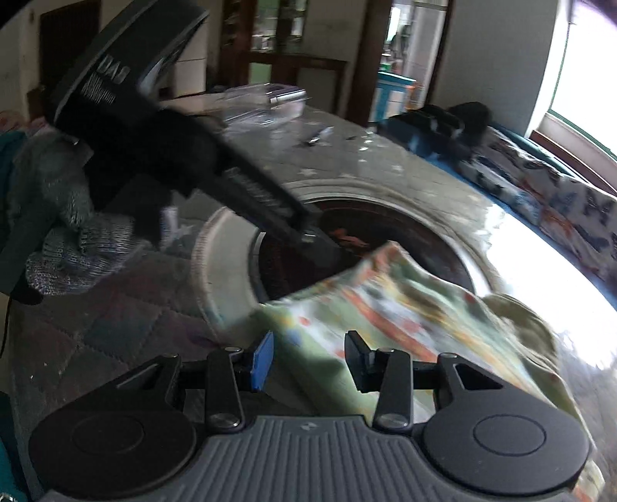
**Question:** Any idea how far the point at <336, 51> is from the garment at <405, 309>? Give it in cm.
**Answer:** about 294.3 cm

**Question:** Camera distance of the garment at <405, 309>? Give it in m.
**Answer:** about 0.216 m

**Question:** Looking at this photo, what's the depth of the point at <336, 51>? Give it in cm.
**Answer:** about 221.0 cm

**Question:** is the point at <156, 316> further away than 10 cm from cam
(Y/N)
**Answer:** Y

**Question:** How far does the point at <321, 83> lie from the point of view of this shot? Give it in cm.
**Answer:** about 250.4 cm

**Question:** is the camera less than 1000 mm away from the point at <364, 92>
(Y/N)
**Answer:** N

